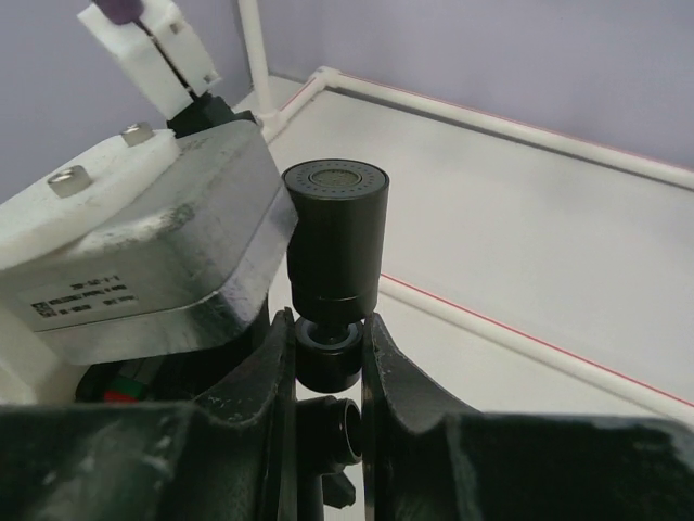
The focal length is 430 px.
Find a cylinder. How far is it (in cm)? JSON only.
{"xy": [338, 194], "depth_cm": 10.2}
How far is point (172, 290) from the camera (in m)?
0.062
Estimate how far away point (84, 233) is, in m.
0.064
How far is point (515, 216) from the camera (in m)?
0.617
